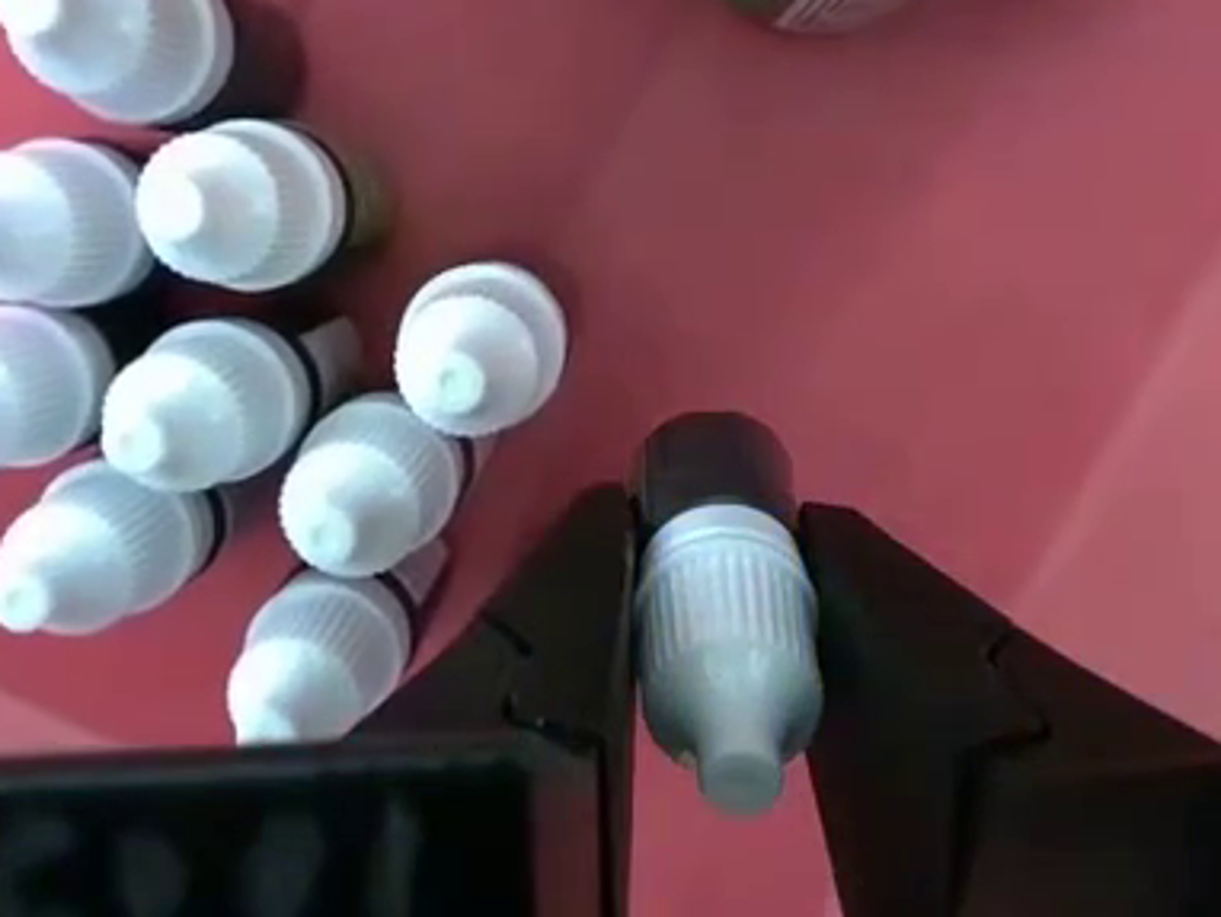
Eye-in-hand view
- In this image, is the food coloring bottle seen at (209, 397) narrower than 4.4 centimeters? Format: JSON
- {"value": true}
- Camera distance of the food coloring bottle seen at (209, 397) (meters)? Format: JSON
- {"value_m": 0.113}
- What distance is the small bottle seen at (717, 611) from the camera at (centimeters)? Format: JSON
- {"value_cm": 8.0}
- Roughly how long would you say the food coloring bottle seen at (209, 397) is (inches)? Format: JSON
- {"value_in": 1.1}
